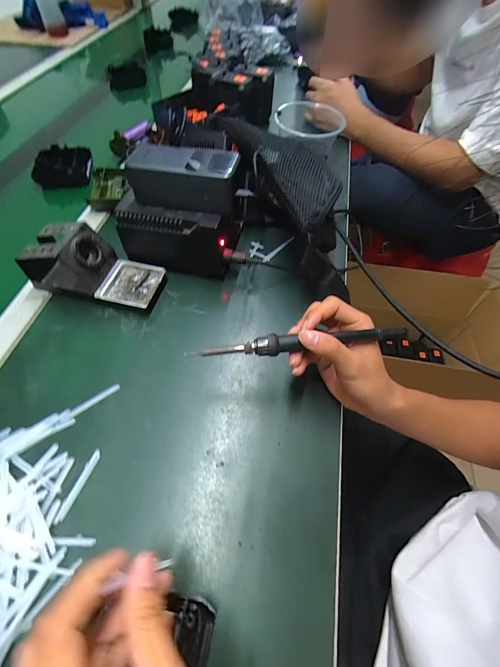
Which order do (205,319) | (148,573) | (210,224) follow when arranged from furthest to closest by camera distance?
(205,319)
(210,224)
(148,573)

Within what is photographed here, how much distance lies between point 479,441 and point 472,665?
20.4 cm

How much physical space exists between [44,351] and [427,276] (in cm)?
100.1

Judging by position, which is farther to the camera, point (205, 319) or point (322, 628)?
point (205, 319)

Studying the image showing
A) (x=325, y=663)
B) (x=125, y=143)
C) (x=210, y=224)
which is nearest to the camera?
(x=325, y=663)

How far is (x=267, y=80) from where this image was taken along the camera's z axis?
64.1cm

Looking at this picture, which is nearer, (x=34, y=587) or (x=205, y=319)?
(x=34, y=587)

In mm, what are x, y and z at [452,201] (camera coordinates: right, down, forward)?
(476, -311, 720)

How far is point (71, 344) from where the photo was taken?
0.38 metres

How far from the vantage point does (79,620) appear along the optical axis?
0.458 ft

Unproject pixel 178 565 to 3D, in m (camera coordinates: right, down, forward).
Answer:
(-0.061, 0.197, 0.259)

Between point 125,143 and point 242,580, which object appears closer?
point 242,580

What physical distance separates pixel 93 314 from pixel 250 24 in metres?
0.99

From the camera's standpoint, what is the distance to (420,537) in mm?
364

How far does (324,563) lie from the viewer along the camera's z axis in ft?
0.89

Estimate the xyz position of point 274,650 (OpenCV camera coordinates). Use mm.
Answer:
(19, 247, 238)

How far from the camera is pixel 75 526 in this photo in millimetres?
272

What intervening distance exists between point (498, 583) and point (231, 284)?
42.8cm

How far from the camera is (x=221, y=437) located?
320 millimetres

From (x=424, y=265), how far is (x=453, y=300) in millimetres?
188

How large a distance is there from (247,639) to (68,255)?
0.41m

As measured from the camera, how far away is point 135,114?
2.745 ft

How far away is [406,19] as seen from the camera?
0.41 metres
